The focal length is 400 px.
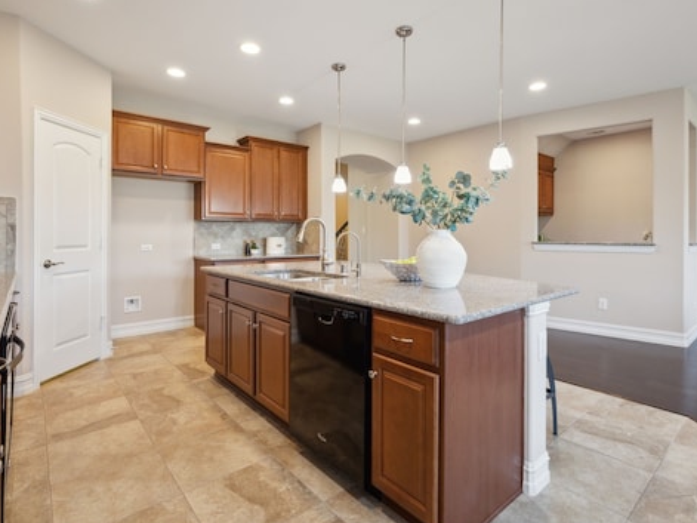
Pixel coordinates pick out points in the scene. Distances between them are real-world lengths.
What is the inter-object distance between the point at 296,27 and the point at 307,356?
239 centimetres

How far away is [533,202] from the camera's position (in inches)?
193

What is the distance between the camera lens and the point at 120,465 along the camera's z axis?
208 centimetres

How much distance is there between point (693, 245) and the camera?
4180mm

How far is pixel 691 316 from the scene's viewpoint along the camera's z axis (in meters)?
4.16

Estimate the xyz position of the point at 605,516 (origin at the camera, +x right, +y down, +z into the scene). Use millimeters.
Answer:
(1081, 1061, 1682)

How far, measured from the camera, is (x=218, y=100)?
14.7 feet

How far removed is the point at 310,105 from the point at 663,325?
454 centimetres

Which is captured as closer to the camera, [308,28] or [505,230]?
[308,28]

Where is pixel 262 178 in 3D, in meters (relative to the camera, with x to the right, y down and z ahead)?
(-1.09, -1.07, 5.05)

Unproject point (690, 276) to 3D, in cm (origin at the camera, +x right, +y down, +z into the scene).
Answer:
(361, 15, 406)

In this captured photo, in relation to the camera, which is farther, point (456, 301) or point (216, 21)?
point (216, 21)

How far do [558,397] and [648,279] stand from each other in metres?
2.24

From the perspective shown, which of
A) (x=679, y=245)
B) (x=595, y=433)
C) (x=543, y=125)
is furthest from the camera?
(x=543, y=125)

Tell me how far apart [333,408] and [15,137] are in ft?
9.71

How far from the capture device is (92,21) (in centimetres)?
283

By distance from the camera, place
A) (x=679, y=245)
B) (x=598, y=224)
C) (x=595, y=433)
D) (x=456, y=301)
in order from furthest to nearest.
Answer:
(x=598, y=224)
(x=679, y=245)
(x=595, y=433)
(x=456, y=301)

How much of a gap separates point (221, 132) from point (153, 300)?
7.14 feet

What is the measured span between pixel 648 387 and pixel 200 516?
3.15m

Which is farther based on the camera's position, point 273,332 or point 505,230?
point 505,230

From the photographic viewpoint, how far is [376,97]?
433 cm

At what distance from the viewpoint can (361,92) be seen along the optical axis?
4.19 metres

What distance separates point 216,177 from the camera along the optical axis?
4680 mm
